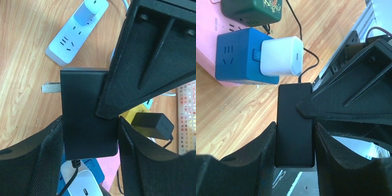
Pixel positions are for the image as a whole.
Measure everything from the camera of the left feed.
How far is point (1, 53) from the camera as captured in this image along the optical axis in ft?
0.864

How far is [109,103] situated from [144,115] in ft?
0.491

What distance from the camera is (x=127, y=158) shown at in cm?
8.9

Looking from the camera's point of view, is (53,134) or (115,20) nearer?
(53,134)

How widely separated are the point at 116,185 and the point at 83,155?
242 mm

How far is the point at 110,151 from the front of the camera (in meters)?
0.147

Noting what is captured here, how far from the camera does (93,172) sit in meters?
0.217

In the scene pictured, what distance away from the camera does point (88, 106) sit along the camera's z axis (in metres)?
0.132

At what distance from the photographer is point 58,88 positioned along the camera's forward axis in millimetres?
137

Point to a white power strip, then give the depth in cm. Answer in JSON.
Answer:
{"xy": [68, 40], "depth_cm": 29.9}

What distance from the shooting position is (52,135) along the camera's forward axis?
0.336ft

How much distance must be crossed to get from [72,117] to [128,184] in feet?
0.210

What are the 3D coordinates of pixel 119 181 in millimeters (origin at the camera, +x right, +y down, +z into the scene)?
(42, 165, 344)

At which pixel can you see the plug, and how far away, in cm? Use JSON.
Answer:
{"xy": [84, 90], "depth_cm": 12.7}

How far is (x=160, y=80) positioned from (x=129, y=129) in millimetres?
40

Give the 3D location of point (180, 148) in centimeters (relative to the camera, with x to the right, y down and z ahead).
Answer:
(21.7, 13.4, 46.0)

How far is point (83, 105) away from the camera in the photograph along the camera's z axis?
13.2cm

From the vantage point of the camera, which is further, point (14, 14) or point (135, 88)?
point (14, 14)

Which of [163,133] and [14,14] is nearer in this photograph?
[163,133]

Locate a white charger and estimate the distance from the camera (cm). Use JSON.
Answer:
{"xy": [90, 8], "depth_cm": 28.1}
